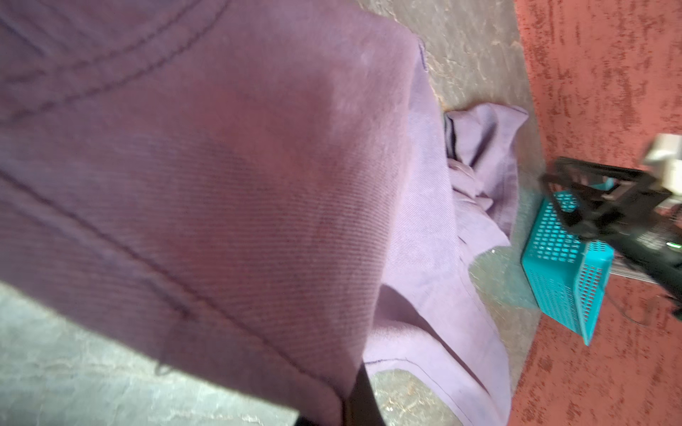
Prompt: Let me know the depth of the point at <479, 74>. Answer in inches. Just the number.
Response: 14.1

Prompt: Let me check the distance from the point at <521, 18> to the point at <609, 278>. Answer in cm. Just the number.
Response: 78.3

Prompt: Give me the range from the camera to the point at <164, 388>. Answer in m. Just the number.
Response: 0.168

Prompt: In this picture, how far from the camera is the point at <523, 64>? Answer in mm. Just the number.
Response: 441

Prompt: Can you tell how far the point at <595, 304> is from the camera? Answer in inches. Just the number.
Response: 25.4

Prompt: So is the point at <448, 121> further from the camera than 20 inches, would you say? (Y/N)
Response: N

